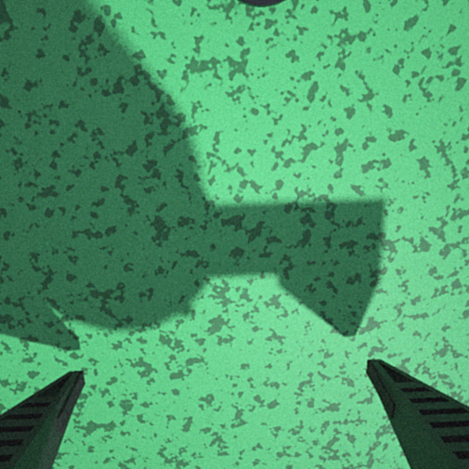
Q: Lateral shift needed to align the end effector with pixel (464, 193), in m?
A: The left-right offset of pixel (464, 193) with respect to the end effector is 0.070 meters right.
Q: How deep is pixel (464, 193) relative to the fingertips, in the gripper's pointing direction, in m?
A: Along the tool axis, pixel (464, 193) sits beyond the tool tip by 0.012 meters.
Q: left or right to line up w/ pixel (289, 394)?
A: Measured against the claw, pixel (289, 394) lies right.
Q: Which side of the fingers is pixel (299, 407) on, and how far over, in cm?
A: For the fingers to line up with pixel (299, 407), the hand should shift 2.5 centimeters right.
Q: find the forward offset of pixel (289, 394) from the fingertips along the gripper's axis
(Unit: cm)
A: The forward offset of pixel (289, 394) from the gripper's fingertips along the gripper's axis is 0.9 centimeters.
